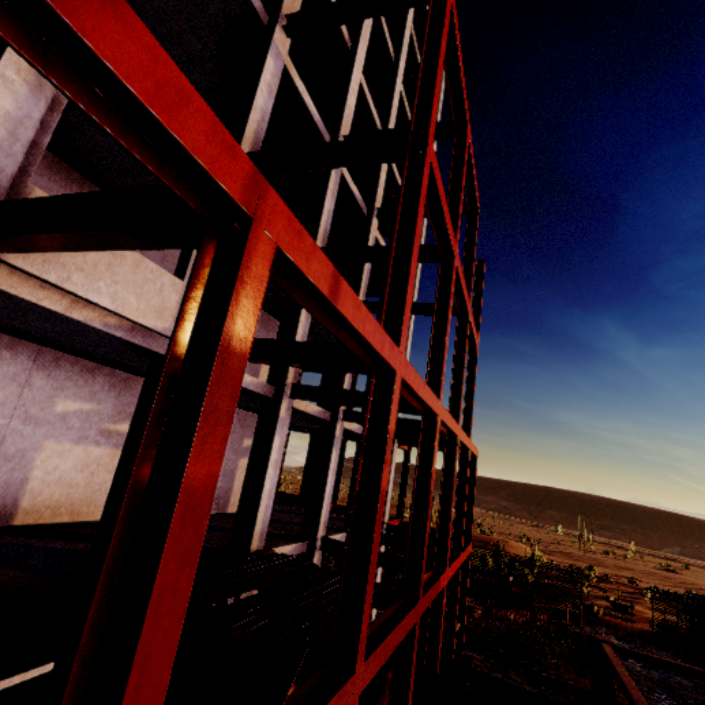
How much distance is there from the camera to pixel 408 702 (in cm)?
872

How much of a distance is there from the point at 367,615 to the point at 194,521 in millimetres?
4219

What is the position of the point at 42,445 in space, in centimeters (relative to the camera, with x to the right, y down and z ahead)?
(-690, 204, 964)

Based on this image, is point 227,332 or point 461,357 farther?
point 461,357

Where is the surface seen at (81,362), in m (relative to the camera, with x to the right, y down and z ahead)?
(-6.52, 0.21, 10.27)

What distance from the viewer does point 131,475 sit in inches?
97.7

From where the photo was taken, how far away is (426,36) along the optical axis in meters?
8.18

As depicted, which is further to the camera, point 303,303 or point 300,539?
point 300,539

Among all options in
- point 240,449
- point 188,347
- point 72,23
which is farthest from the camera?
point 240,449

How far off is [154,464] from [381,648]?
5500 millimetres

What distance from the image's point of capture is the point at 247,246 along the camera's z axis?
2.72 metres

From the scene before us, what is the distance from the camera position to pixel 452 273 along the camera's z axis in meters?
11.0

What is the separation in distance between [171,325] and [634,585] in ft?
281

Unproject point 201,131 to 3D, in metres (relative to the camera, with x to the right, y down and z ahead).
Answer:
(-0.81, -1.19, 2.23)

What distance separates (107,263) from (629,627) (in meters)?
34.7

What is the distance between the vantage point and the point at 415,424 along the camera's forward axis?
14.3 meters

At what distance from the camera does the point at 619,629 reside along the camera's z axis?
27.8 metres

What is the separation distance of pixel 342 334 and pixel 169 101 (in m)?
3.51

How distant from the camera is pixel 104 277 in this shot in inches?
244

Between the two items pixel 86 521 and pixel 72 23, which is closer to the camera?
pixel 72 23

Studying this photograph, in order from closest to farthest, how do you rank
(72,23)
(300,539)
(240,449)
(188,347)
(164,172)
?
(72,23) < (164,172) < (188,347) < (300,539) < (240,449)

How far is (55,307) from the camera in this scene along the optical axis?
226 inches

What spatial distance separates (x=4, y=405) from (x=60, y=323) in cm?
378
